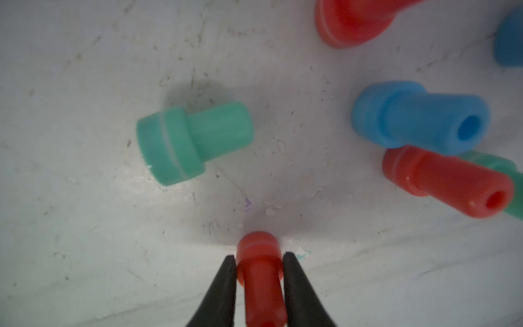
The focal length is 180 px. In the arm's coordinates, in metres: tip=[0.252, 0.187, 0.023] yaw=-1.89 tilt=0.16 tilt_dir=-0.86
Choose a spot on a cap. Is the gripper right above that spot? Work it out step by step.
Cap: at (258, 237)
Where the gripper would land: (259, 263)
Error right in the image ≈ 0.001 m
Error up in the image ≈ 0.008 m
Image right, in the arm's axes = (cos(yaw), sin(yaw)) = (cos(-1.89), sin(-1.89)) = (-0.314, -0.949)
Image up, in the arm's axes = (-sin(yaw), cos(yaw)) = (0.949, -0.314)
Move = error right × image right + error up × image up = 0.001 × (-0.314, -0.949) + 0.008 × (0.949, -0.314) = (0.007, -0.003) m
Goal = tip + move = (0.252, 0.187) + (0.007, -0.003) = (0.259, 0.184) m
Distance to move = √(0.007² + (-0.003)²) = 0.008 m
Lined up (within 0.02 m)? 0.008 < 0.02, so yes
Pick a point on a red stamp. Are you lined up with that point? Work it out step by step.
Red stamp: at (258, 272)
Where the gripper would land: (259, 263)
Error right in the image ≈ -0.001 m
Error up in the image ≈ 0.007 m, ignoring height (the point only appears below the landing spot because of the viewpoint)
Image right, in the arm's axes = (cos(yaw), sin(yaw)) = (cos(-1.89), sin(-1.89)) = (-0.314, -0.949)
Image up, in the arm's axes = (-sin(yaw), cos(yaw)) = (0.949, -0.314)
Move = error right × image right + error up × image up = -0.001 × (-0.314, -0.949) + 0.007 × (0.949, -0.314) = (0.007, -0.001) m
Goal = tip + move = (0.252, 0.187) + (0.007, -0.001) = (0.259, 0.186) m
Distance to move = √(0.007² + (-0.001)²) = 0.007 m
Lined up (within 0.02 m)? 0.007 < 0.02, so yes
